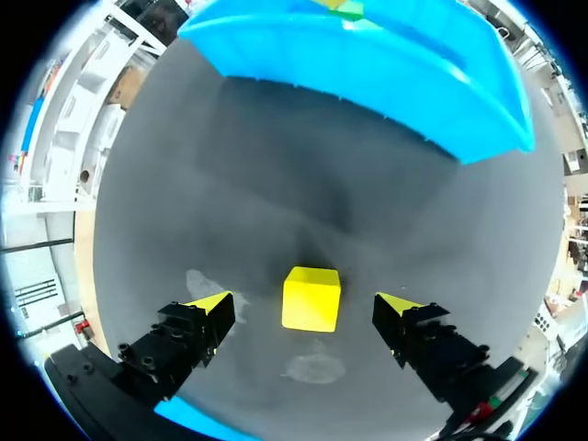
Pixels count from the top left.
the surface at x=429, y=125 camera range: 9.2 cm
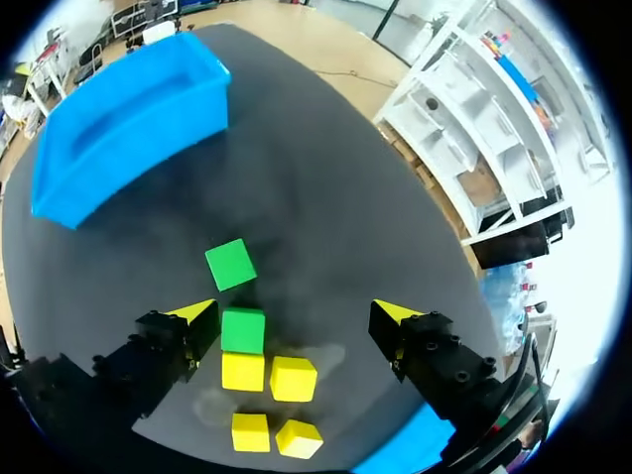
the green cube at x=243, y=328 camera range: 12.3 cm
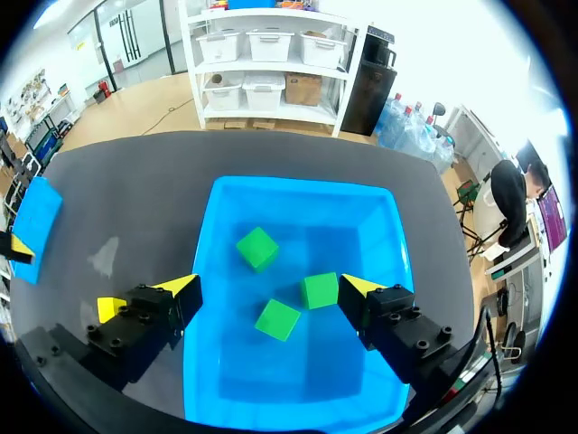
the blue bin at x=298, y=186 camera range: 16.2 cm
